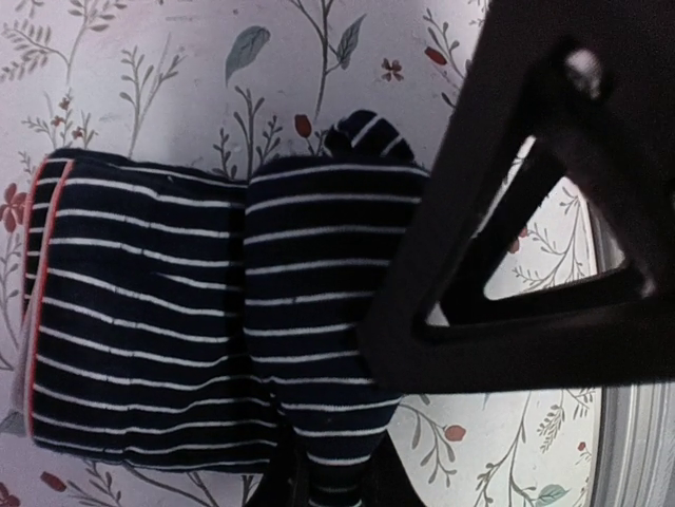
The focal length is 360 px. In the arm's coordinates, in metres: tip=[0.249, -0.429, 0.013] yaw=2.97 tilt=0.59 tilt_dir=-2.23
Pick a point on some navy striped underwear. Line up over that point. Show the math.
Navy striped underwear: pixel (212, 318)
Going straight down, the gripper lands at: (335, 430)
Gap right in the image ≈ -0.032 m
Gap up in the image ≈ 0.035 m
Image right, in the arm's axes = (cos(yaw), sin(yaw)) = (cos(2.97), sin(2.97)) = (-0.985, 0.171)
Image up, in the arm's axes = (-sin(yaw), cos(yaw)) = (-0.171, -0.985)
Move = gap right * image right + gap up * image up = -0.032 * (-0.985, 0.171) + 0.035 * (-0.171, -0.985) = (0.026, -0.040) m
Target = tip + move = (0.249, -0.429) + (0.026, -0.040) = (0.275, -0.469) m
Length of the move = sqrt(0.026^2 + (-0.040)^2) = 0.048 m
Lined up before the move (within 0.02 m)? 0.048 >= 0.02, so no
